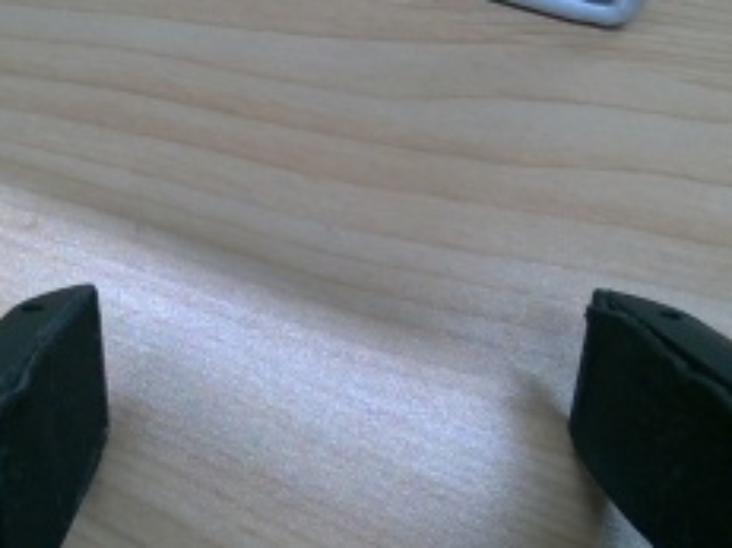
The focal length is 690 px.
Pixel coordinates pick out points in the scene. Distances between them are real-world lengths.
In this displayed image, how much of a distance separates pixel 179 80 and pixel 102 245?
4.1 cm

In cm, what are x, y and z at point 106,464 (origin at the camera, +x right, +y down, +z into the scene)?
(-3.9, 2.9, 9.8)

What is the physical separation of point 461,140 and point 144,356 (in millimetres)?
73

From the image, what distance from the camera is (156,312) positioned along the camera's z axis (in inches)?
4.40

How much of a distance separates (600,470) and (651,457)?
14 millimetres

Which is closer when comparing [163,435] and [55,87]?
[163,435]

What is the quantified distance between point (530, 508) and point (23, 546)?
71mm

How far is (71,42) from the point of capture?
0.463 ft

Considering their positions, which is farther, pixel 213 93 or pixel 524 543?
pixel 213 93

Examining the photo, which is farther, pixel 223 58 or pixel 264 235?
pixel 223 58

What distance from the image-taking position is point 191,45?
144 mm

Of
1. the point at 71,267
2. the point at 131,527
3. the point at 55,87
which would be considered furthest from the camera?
the point at 55,87

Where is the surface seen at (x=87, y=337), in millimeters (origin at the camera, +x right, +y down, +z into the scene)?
(-35, 8, 83)

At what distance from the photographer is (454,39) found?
15.2cm

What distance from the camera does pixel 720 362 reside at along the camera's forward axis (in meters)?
0.076

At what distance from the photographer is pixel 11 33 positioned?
141mm

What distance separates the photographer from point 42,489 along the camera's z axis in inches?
2.67

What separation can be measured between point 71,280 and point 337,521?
0.197 feet

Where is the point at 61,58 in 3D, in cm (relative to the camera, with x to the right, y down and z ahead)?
(-6.3, -4.5, 13.8)

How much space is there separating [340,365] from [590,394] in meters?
0.038

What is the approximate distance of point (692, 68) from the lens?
0.509ft

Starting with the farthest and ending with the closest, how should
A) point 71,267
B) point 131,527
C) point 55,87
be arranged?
point 55,87
point 71,267
point 131,527

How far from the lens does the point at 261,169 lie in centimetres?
12.9
